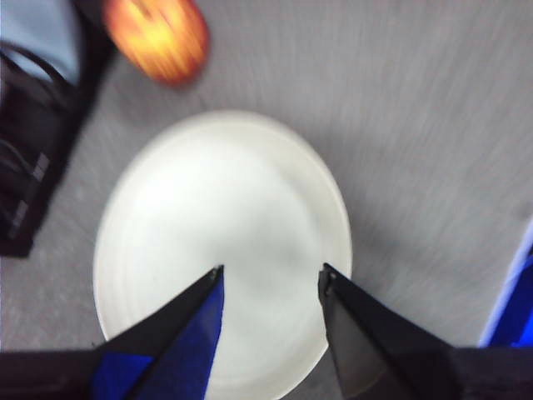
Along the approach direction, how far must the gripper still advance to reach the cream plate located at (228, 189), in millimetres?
172 millimetres
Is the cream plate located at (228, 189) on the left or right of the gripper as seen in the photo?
left
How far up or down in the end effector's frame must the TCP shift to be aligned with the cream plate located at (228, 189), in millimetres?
down 23 millimetres
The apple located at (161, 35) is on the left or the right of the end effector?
left
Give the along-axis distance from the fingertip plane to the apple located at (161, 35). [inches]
7.8 inches
